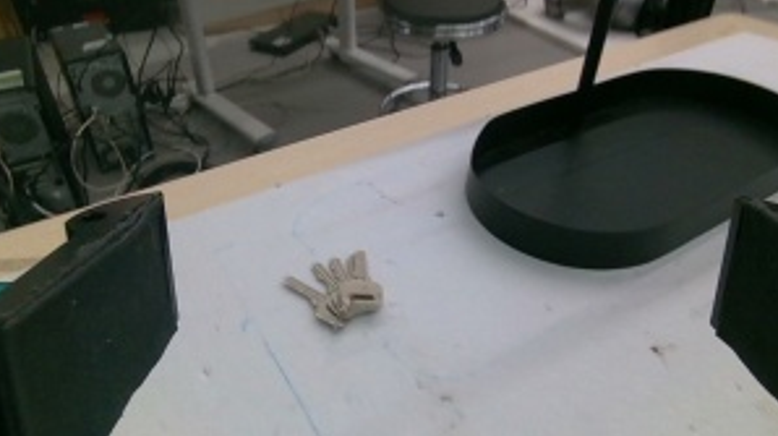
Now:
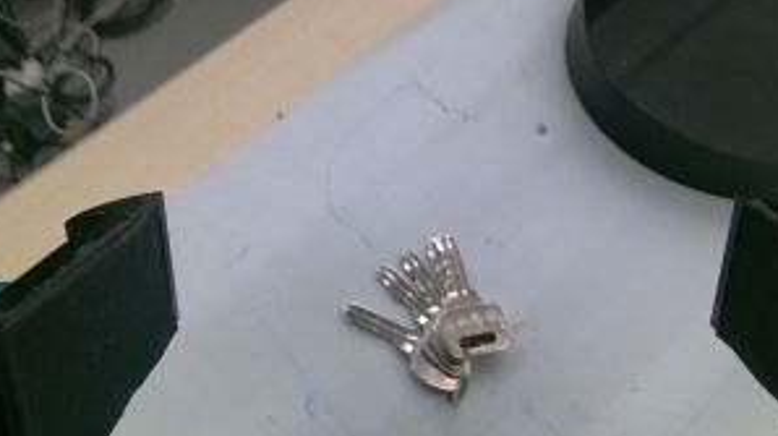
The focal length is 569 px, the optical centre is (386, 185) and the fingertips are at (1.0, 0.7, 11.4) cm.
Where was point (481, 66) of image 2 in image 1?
[413, 180]
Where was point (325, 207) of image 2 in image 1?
[289, 231]
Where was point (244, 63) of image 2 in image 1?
[263, 164]
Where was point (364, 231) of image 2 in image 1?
[311, 245]
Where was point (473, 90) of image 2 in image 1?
[404, 190]
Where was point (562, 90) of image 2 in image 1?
[460, 198]
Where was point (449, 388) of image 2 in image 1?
[336, 324]
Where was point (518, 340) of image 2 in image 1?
[390, 311]
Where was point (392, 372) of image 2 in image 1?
[303, 314]
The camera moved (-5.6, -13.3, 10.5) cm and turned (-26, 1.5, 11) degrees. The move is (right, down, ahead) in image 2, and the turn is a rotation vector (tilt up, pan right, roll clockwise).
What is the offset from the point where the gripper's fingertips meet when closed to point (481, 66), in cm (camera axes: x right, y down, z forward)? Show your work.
Same point in image 1: (413, 180)
Lens distortion: small
Corrected for the turn = (413, 180) rotated by (26, -1.5, -11) degrees = (371, -101)
Disparity in y = -101 − 66 = -167 px
Pixels from centre = -101 − 185 = -286 px
Depth = (focal length × move down − pixels from centre × move ahead) ÷ disparity = (569 × (-13.3) − (-286) × 10.5) ÷ (-167) = (-7567.7 − (-3003)) ÷ (-167) = -4564.7 ÷ (-167) = 27.3 cm
Right of the camera = (x − centre x) × depth ÷ focal length = (481 − 386) × 27.3 ÷ 569 = 4.6 cm
Down from the camera = (y − centre y) × depth ÷ focal length = (66 − 185) × 27.3 ÷ 569 = -5.7 cm
Offset = (right, down, depth) − fingertips = (4.6, -5.7, 27.3) − (1.0, 0.7, 11.4) = (3.6, -6.4, 15.9) cm
Is that point where the fingertips would close? no
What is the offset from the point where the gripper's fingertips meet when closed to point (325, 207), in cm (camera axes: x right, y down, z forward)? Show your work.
Same point in image 1: (289, 231)
Lens distortion: small
Corrected for the turn = (289, 231) rotated by (26, -1.5, -11) degrees = (252, -15)
Disparity in y = -15 − 207 = -222 px
Pixels from centre = -15 − 185 = -200 px
Depth = (focal length × move down − pixels from centre × move ahead) ÷ disparity = (569 × (-13.3) − (-200) × 10.5) ÷ (-222) = (-7567.7 − (-2100)) ÷ (-222) = -5467.7 ÷ (-222) = 24.6 cm
Right of the camera = (x − centre x) × depth ÷ focal length = (325 − 386) × 24.6 ÷ 569 = -2.6 cm
Down from the camera = (y − centre y) × depth ÷ focal length = (207 − 185) × 24.6 ÷ 569 = 1.0 cm
Offset = (right, down, depth) − fingertips = (-2.6, 1.0, 24.6) − (1.0, 0.7, 11.4) = (-3.6, 0.3, 13.2) cm
Is that point where the fingertips would close? no
